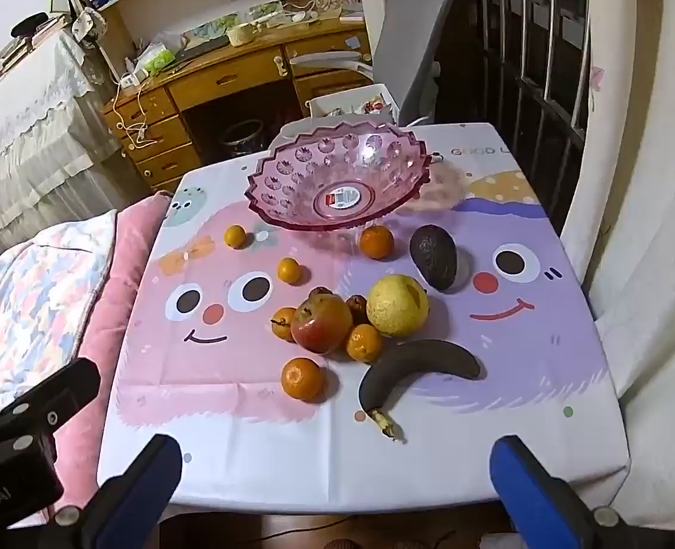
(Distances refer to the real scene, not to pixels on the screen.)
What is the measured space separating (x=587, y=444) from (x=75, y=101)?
6.457 ft

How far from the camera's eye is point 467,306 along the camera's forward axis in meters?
0.422

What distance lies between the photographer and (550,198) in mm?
693

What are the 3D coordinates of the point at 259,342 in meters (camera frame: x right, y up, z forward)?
(-0.097, -0.084, 0.447)

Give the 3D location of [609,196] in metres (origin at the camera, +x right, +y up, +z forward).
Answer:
(0.323, 0.107, 0.345)

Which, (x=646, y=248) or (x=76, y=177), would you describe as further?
(x=76, y=177)

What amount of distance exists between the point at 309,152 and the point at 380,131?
0.128m

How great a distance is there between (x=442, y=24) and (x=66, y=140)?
1.540m

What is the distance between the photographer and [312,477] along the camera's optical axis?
33.3 centimetres

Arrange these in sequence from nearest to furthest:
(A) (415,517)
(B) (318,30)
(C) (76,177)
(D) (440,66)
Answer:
(A) (415,517), (D) (440,66), (B) (318,30), (C) (76,177)

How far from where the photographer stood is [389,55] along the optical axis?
89.8cm

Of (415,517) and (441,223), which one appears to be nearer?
(441,223)

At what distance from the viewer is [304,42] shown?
3.851 ft

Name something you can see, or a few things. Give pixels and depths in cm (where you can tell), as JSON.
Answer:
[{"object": "yellow pear", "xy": [398, 305], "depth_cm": 36.6}, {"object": "pink glass bowl", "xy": [341, 182]}, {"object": "red apple", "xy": [321, 321], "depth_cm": 37.9}, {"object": "dark avocado", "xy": [434, 255], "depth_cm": 42.2}, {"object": "blackened banana", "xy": [416, 355], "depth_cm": 37.2}]

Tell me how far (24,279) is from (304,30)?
52.89 inches

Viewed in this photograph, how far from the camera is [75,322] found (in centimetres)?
72.7

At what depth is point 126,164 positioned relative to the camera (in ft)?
5.076

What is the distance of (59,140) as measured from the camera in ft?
3.997
